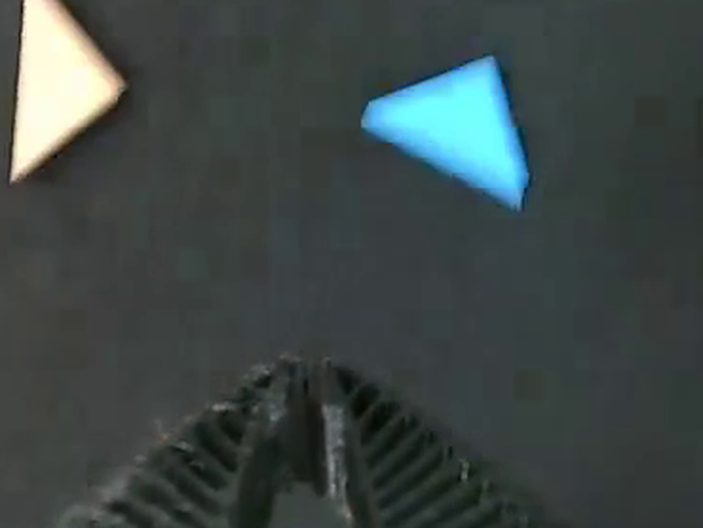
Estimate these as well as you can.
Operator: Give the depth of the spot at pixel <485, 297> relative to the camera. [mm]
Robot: Approx. 249 mm
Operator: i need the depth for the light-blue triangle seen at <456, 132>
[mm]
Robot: Approx. 235 mm
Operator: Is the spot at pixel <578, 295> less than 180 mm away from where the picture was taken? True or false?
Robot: False
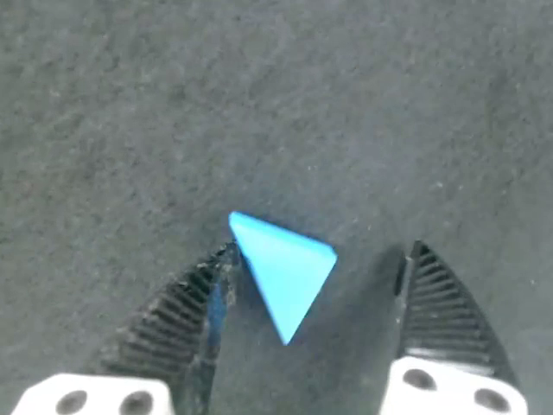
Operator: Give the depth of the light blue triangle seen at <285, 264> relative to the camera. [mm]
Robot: Approx. 122 mm
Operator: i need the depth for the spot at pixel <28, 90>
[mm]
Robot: Approx. 101 mm
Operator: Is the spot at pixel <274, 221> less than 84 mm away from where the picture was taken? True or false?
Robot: False
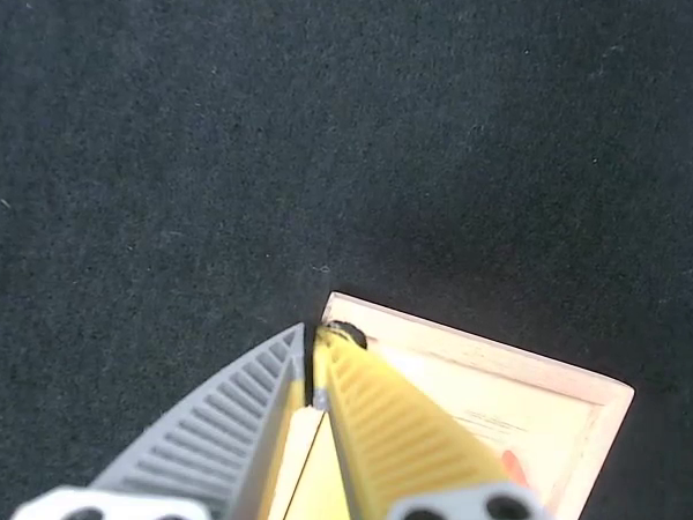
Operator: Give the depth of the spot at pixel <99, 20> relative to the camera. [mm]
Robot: Approx. 150 mm
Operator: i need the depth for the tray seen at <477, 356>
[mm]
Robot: Approx. 182 mm
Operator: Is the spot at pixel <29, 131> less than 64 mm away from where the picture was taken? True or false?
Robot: False
